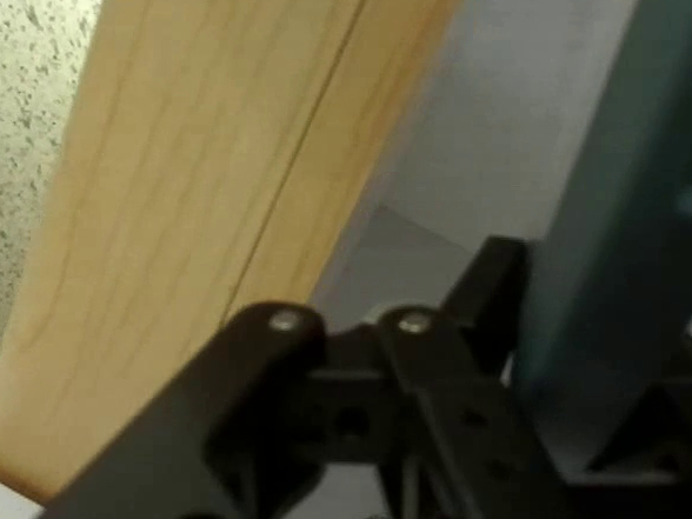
Operator: Give me the depth of the point at <307, 217>. No need to be exact.
Robot: Somewhere near 191 millimetres.
Operator: What depth would a depth sensor at the camera report for the point at <413, 287>? No need to be exact.
Robot: The point at <413, 287> sits about 446 millimetres away.
Operator: I need to know: is the point at <684, 46> nearer the camera than the point at <629, 337> is? True or false?
Robot: True
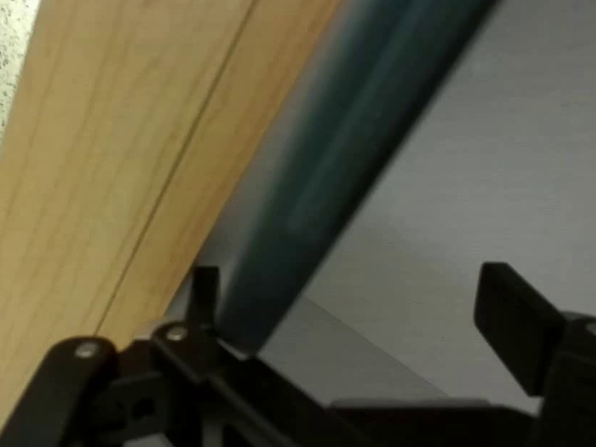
Operator: Give me the depth of the point at <211, 213>. No need to be exact.
Robot: Somewhere near 139 millimetres.
Operator: What depth would a depth sensor at the camera report for the point at <114, 176>? No need to be exact.
Robot: The point at <114, 176> sits about 142 millimetres away.
Operator: I need to know: is the point at <302, 373> nearer the camera than the point at <101, 21> is? True or false?
Robot: False
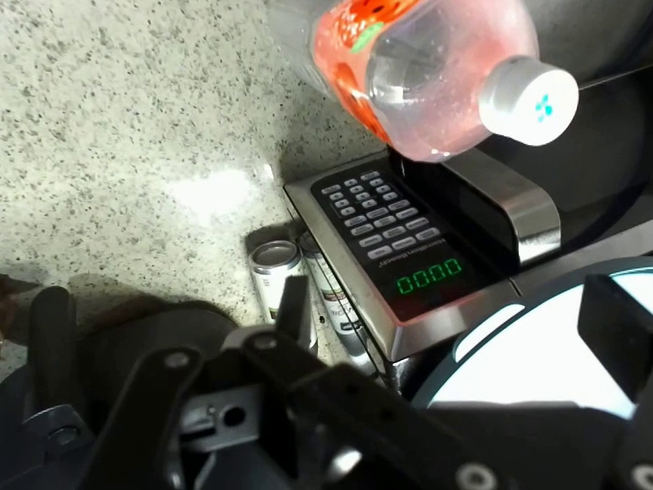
Operator: Give me the depth of the point at <486, 216>. No need to be exact.
Robot: Somewhere near 343 millimetres.
Operator: What depth would a depth sensor at the camera report for the point at <134, 80>? No need to be exact.
Robot: The point at <134, 80> sits about 446 millimetres away.
Operator: I need to know: is the point at <137, 278> nearer the camera than the point at <405, 234> is? True or false?
Robot: False
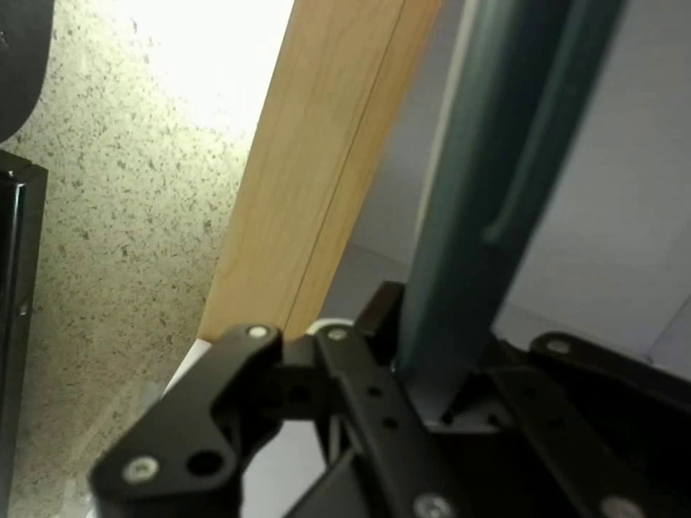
Operator: Give me the depth of the point at <378, 255>. No need to be exact.
Robot: Somewhere near 568 millimetres.
Operator: What depth would a depth sensor at the camera report for the point at <67, 450>? No need to be exact.
Robot: The point at <67, 450> sits about 761 millimetres away.
Operator: I need to know: is the point at <14, 275> nearer the camera than the point at <189, 284> is? True or false?
Robot: True
